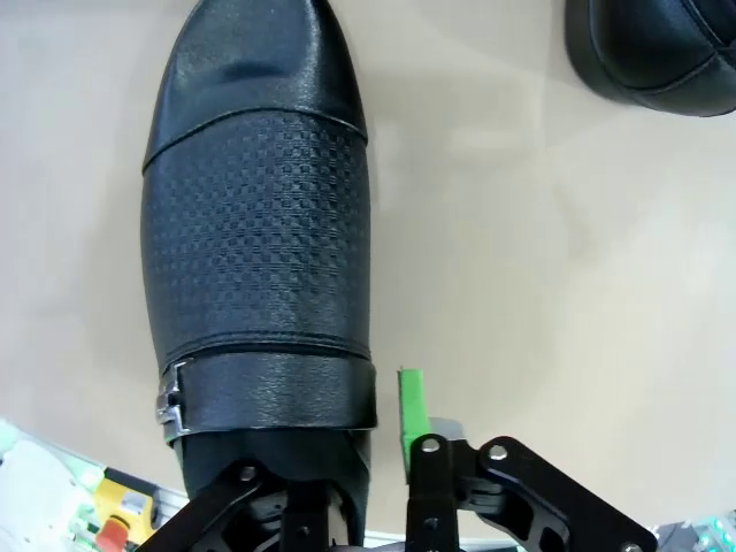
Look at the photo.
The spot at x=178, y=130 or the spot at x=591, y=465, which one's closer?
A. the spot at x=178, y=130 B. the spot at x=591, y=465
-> A
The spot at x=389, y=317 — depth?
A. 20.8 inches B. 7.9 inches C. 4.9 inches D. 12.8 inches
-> B
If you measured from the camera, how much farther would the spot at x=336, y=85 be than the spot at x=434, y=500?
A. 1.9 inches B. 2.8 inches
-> A
